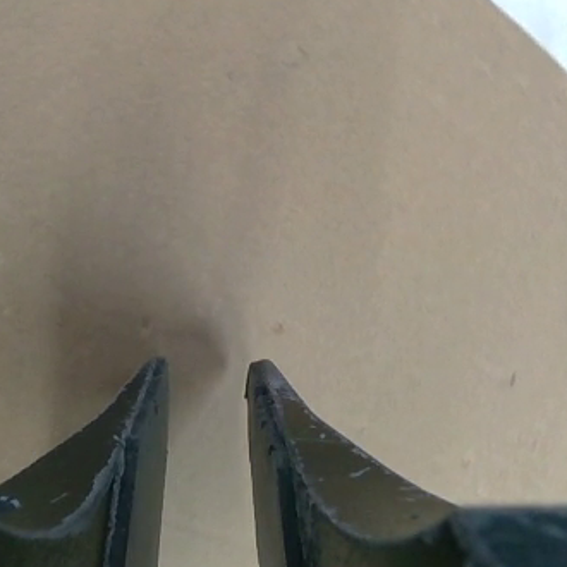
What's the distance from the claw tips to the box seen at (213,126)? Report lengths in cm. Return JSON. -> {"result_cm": 5.9}
